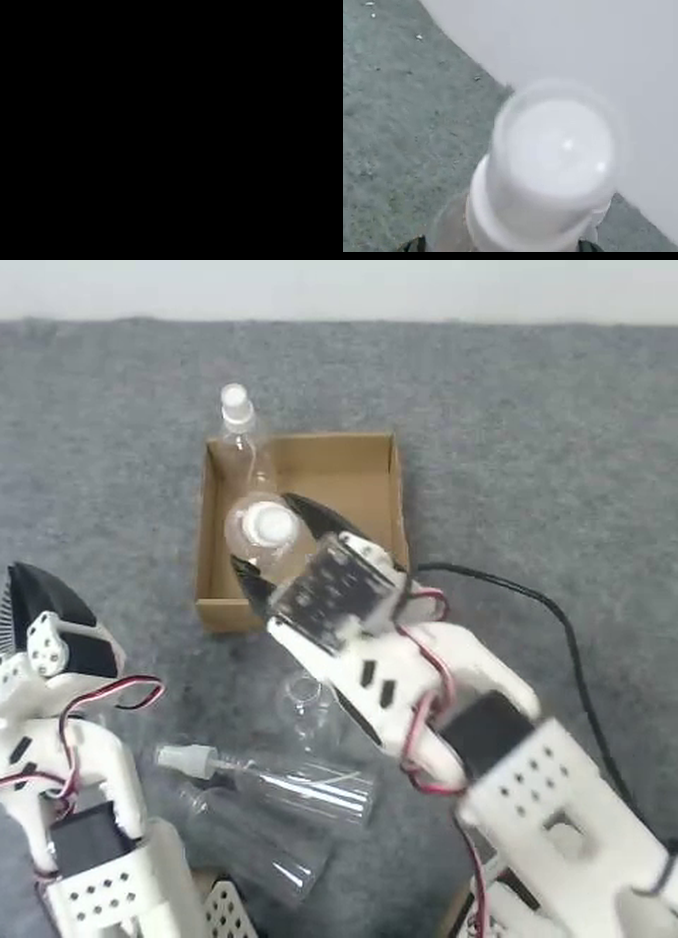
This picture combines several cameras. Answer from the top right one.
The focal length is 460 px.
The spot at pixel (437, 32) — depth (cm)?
approximately 62.5 centimeters
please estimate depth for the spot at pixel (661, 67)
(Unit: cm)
approximately 46.2 centimeters
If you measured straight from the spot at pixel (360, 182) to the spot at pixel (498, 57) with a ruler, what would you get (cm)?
approximately 27.9 centimeters
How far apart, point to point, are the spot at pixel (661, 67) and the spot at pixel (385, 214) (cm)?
approximately 29.9 centimeters
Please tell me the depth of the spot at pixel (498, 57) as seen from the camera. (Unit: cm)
approximately 59.4 centimeters
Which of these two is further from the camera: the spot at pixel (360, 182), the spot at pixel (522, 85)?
the spot at pixel (522, 85)
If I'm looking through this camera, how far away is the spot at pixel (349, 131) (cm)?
approximately 41.8 centimeters
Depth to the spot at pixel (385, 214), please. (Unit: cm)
approximately 35.6 centimeters
